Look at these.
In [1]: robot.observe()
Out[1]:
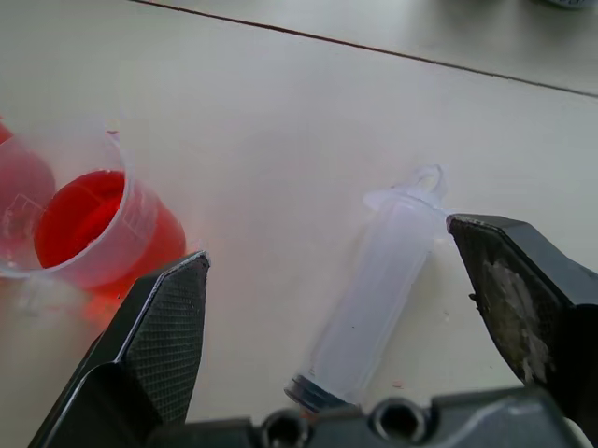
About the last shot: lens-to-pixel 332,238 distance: 223 mm
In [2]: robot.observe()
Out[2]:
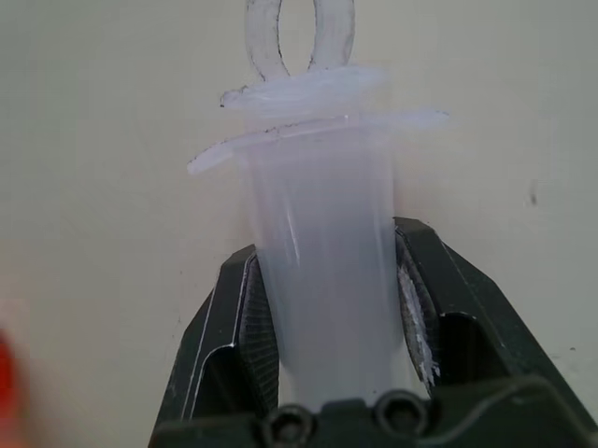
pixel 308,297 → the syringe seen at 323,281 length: 5 mm
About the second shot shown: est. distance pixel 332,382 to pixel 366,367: 9 mm
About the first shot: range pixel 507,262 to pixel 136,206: 156 mm
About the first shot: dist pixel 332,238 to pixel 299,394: 89 mm
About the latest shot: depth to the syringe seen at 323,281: 79 mm
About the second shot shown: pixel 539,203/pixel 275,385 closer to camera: pixel 275,385
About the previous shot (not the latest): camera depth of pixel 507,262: 72 mm
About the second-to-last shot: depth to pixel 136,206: 174 mm
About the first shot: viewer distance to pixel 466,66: 281 mm
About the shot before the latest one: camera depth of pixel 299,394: 182 mm
